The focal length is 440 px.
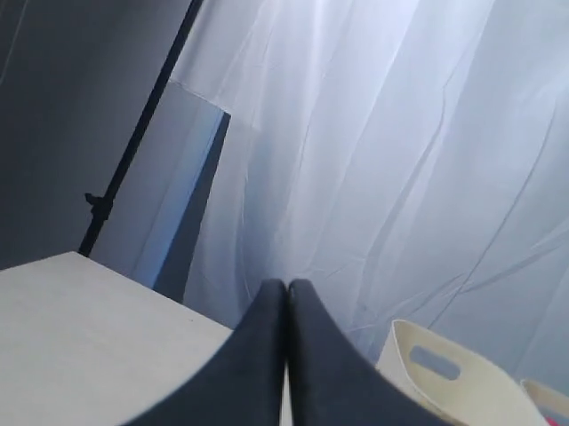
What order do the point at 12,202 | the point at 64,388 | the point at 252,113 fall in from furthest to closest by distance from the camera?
the point at 12,202 → the point at 252,113 → the point at 64,388

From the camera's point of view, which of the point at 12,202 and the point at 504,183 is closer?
the point at 504,183

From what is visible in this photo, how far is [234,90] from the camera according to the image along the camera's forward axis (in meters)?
0.919

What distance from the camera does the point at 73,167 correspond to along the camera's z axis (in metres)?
1.161

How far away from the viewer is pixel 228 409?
0.061 m

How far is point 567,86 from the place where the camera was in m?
0.763

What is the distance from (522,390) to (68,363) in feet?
1.801

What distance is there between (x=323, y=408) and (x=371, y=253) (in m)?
0.778

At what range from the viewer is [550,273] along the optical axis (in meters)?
0.774

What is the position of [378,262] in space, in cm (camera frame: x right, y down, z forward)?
(17.8, 12.9, 81.7)

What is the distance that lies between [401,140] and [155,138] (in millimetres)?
617

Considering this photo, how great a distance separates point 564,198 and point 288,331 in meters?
0.831

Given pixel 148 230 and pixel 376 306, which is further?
pixel 148 230

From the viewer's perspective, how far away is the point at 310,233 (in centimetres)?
84.7

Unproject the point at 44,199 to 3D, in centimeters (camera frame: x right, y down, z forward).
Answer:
(-64.1, 1.6, 118.5)

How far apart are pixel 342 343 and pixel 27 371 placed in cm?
47.5

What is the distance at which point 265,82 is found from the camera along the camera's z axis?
0.883 meters

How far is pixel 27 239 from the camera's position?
1.199 m

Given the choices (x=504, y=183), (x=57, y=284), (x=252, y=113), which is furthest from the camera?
(x=252, y=113)

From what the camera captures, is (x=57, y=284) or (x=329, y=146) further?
(x=329, y=146)

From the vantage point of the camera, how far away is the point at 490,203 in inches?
30.68

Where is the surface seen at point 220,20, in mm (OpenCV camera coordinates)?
(-126, -352, 898)

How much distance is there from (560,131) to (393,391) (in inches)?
33.20
